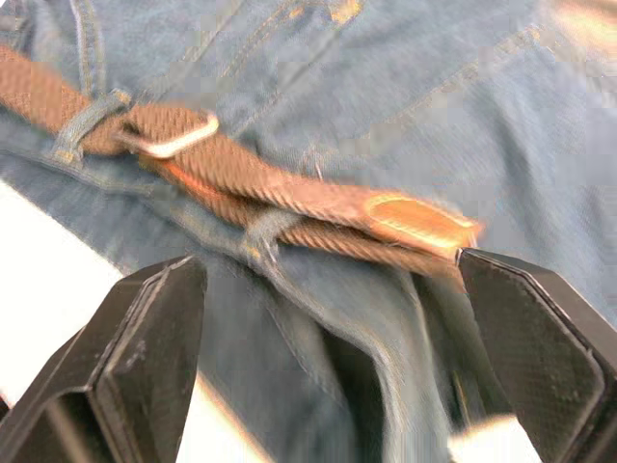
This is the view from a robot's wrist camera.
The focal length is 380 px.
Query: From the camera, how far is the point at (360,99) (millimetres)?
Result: Approximately 211 mm.
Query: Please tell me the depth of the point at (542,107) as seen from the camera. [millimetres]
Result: 204 mm from the camera.
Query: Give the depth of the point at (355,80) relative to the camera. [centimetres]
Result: Close to 21.6 cm.
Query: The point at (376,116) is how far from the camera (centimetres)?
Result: Its depth is about 20.7 cm.
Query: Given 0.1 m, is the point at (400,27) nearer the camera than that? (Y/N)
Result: N
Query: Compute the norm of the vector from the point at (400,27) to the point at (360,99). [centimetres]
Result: It's about 6.0 cm.
